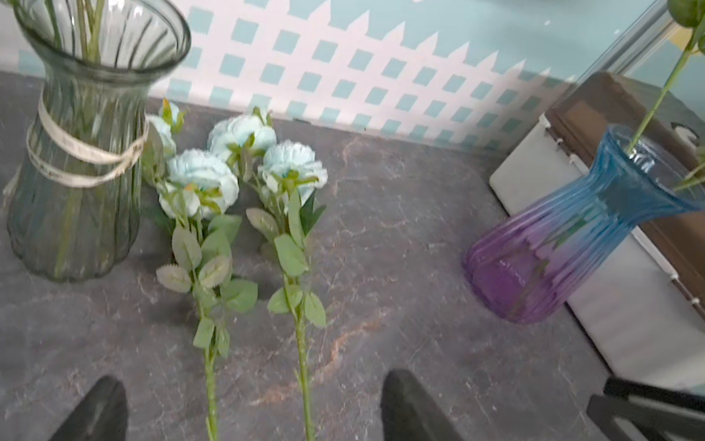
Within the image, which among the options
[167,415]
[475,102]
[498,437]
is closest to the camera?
[167,415]

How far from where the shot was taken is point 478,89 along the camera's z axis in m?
0.776

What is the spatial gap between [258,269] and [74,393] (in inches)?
7.58

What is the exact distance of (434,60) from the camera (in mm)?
691

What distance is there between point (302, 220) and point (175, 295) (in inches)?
5.27

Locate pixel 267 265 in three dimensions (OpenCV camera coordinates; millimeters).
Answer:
(-88, 42, 460)

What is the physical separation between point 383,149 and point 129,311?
0.447 meters

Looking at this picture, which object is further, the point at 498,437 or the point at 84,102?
the point at 498,437

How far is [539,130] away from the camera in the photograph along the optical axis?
2.352ft

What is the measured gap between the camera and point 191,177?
0.396 m

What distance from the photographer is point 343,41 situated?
0.602 meters

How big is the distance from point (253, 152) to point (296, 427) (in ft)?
0.835

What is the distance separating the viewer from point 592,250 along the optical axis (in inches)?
21.40

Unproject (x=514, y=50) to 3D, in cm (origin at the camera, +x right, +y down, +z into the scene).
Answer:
(24.3, -25.0, 73.7)

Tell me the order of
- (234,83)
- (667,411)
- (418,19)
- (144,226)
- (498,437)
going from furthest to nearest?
1. (418,19)
2. (234,83)
3. (498,437)
4. (144,226)
5. (667,411)

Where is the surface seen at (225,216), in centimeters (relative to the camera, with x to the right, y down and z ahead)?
(-12.5, -0.4, 43.2)

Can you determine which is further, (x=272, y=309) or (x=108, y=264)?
(x=272, y=309)

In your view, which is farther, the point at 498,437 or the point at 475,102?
the point at 475,102

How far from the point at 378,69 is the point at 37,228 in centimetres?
51.0

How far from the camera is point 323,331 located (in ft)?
1.490

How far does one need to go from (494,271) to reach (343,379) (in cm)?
24.2

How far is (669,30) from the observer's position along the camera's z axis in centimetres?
76.8

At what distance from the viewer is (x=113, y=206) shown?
11.64 inches
